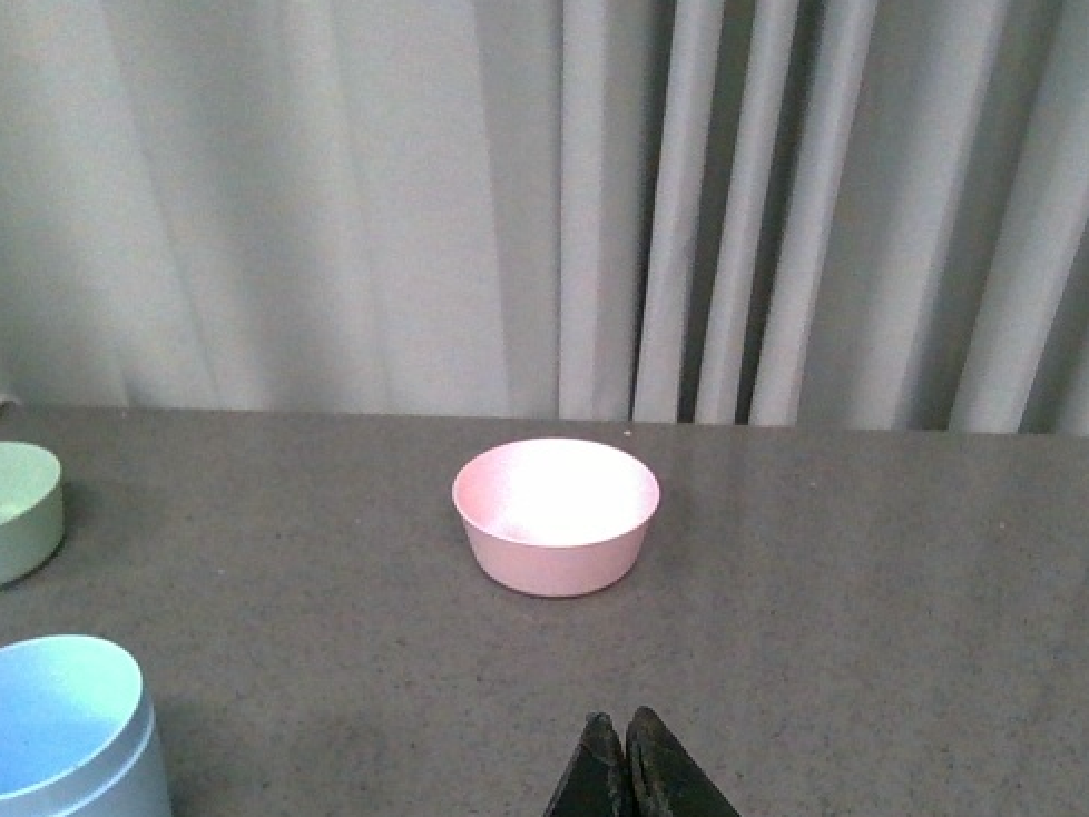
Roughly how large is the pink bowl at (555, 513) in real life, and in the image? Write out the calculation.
Physical size ≈ 11.0 cm
Edge pixels: (462, 517), (651, 517)
Size in the image = 651 − 462 = 189 px
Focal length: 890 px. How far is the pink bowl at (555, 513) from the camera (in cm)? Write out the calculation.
Distance from the camera = focal length × physical size ÷ size in the image = 890 × 11.0 ÷ 189 = 51.8 cm
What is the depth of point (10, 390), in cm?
72.6
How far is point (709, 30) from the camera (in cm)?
51.8
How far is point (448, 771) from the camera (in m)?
0.40
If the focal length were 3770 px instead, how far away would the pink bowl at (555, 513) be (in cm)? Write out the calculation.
Distance from the camera = focal length × physical size ÷ size in the image = 3770 × 11.0 ÷ 189 = 219.4 cm
